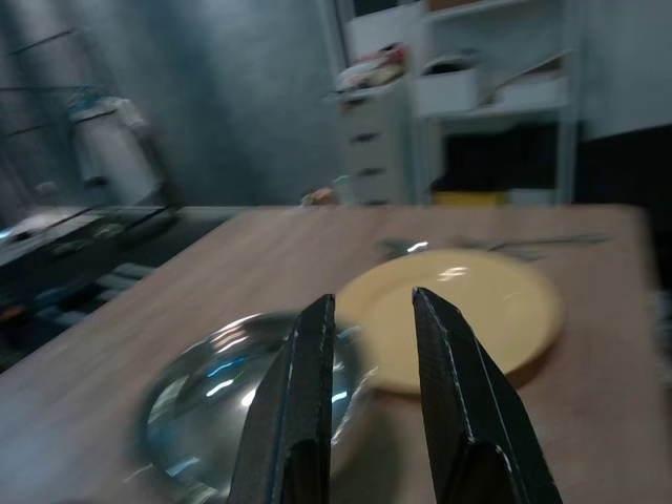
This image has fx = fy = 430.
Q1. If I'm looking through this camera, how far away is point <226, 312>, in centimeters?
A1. 57.3

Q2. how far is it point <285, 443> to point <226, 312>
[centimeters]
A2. 53.1

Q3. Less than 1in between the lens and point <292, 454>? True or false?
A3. False

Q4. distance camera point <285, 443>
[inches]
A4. 2.5

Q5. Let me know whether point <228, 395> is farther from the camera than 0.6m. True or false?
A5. False

